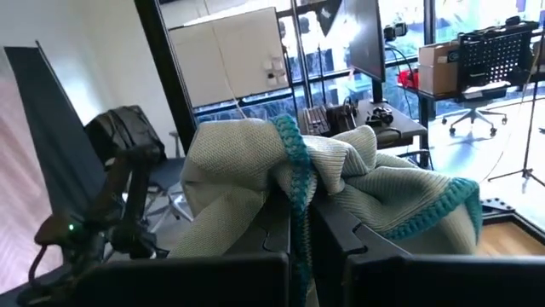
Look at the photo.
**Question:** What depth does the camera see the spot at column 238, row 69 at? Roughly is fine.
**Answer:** 332 centimetres

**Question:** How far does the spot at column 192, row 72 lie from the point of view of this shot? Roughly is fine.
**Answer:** 338 centimetres

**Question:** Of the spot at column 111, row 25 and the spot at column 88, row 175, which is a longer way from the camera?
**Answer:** the spot at column 111, row 25

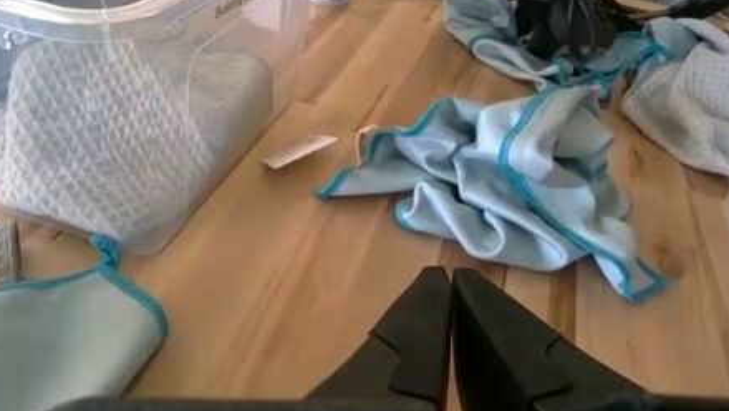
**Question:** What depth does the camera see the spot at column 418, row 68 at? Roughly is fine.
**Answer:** 52 centimetres

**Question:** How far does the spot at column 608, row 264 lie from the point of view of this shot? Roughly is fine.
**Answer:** 32 centimetres

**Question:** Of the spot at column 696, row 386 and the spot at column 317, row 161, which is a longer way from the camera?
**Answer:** the spot at column 317, row 161

